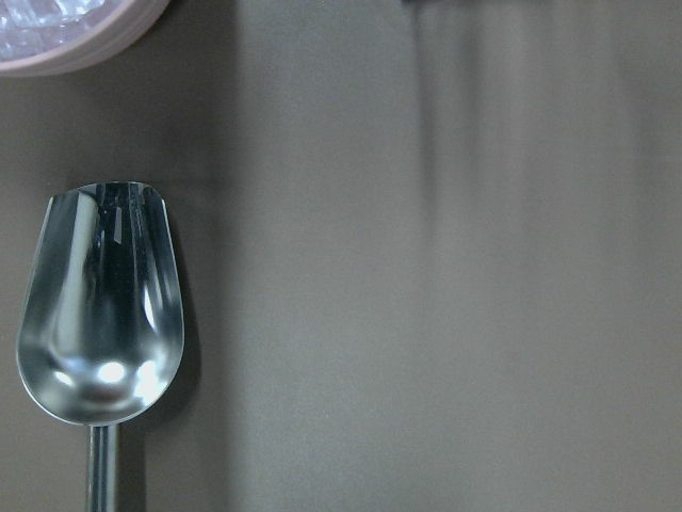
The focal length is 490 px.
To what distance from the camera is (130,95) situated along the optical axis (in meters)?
0.319

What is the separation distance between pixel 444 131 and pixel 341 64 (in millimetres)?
81

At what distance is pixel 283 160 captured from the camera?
12.84 inches

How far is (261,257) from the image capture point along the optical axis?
0.330 metres

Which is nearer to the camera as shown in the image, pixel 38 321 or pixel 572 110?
pixel 38 321

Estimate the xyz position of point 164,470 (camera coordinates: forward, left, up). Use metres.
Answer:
(0.337, 0.122, -0.148)

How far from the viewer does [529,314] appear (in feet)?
1.117

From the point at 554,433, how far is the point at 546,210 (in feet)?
0.515

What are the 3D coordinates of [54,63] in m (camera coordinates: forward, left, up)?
(0.232, 0.136, 0.090)

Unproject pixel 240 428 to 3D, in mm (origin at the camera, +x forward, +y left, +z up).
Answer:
(337, 70, -119)

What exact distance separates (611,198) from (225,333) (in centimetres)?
27.8

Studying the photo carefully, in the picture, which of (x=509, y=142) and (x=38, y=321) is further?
(x=509, y=142)

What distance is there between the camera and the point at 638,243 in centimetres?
34.1

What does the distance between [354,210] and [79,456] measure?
24.9 centimetres

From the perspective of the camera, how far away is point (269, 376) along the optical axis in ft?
1.102

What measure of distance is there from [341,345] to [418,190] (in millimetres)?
117

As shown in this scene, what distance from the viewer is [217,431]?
13.26 inches

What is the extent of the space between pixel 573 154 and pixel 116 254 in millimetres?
305

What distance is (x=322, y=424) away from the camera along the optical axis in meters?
0.340

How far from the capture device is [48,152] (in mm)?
319
